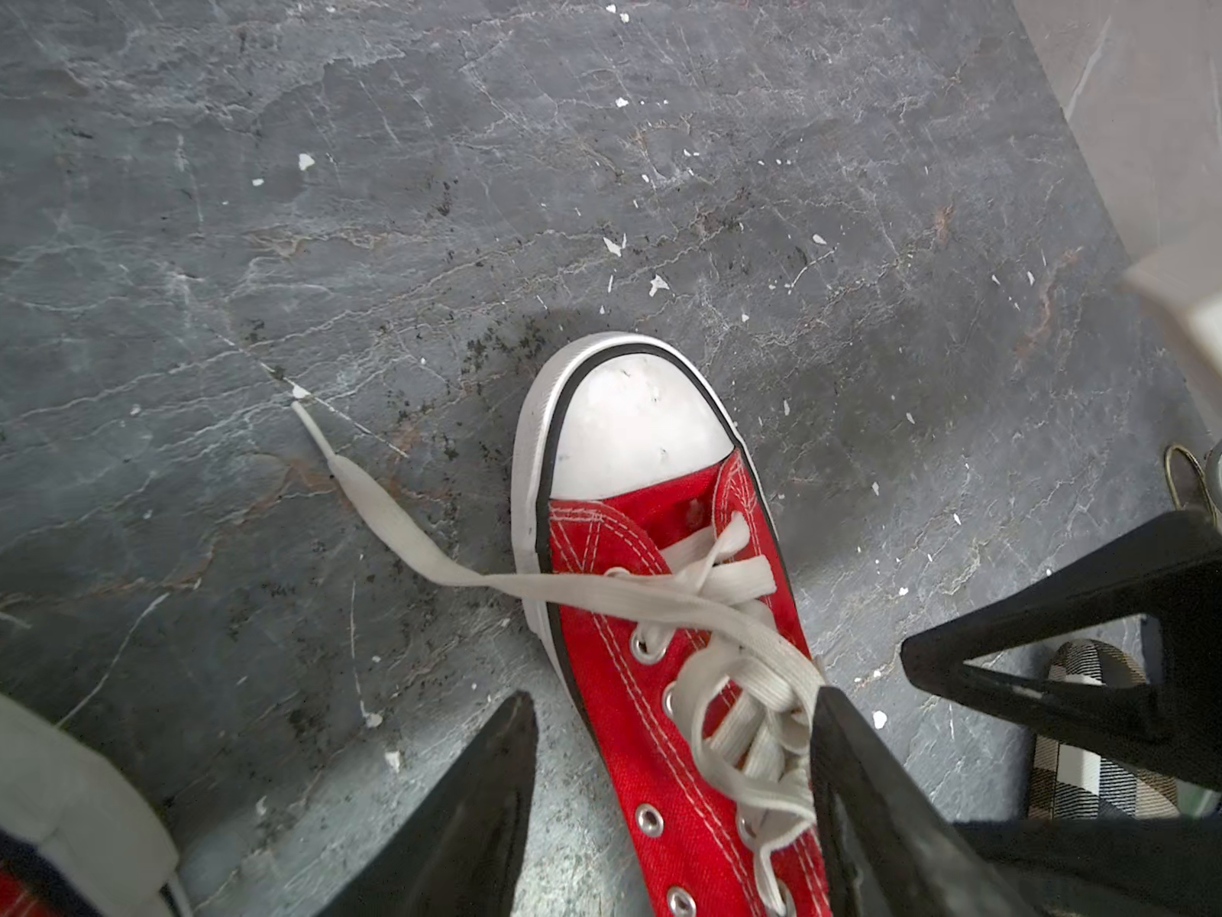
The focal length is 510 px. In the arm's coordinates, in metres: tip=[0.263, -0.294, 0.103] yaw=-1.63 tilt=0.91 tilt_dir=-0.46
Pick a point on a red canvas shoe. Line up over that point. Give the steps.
Red canvas shoe: pixel (652, 587)
Going straight down, the gripper lands at: (593, 701)
Error right in the image ≈ 0.007 m
Error up in the image ≈ 0.026 m
Image right, in the arm's axes = (cos(yaw), sin(yaw)) = (cos(-1.63), sin(-1.63)) = (-0.059, -0.998)
Image up, in the arm's axes = (-sin(yaw), cos(yaw)) = (0.998, -0.059)
Move = error right * image right + error up * image up = 0.007 * (-0.059, -0.998) + 0.026 * (0.998, -0.059) = (0.026, -0.009) m
Goal = tip + move = (0.263, -0.294) + (0.026, -0.009) = (0.289, -0.303) m
Length of the move = sqrt(0.026^2 + (-0.009)^2) = 0.028 m
Already lined up (within 0.02 m)? 0.028 >= 0.02, so no
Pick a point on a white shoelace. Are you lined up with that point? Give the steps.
White shoelace: pixel (754, 756)
Going straight down, the gripper lands at: (593, 701)
Error right in the image ≈ 0.033 m
Error up in the image ≈ -0.010 m
Image right, in the arm's axes = (cos(yaw), sin(yaw)) = (cos(-1.63), sin(-1.63)) = (-0.059, -0.998)
Image up, in the arm's axes = (-sin(yaw), cos(yaw)) = (0.998, -0.059)
Move = error right * image right + error up * image up = 0.033 * (-0.059, -0.998) + (-0.010) * (0.998, -0.059) = (-0.012, -0.032) m
Goal = tip + move = (0.263, -0.294) + (-0.012, -0.032) = (0.251, -0.326) m
Length of the move = sqrt((-0.012)^2 + (-0.032)^2) = 0.034 m
Lined up (within 0.02 m)? 0.034 >= 0.02, so no
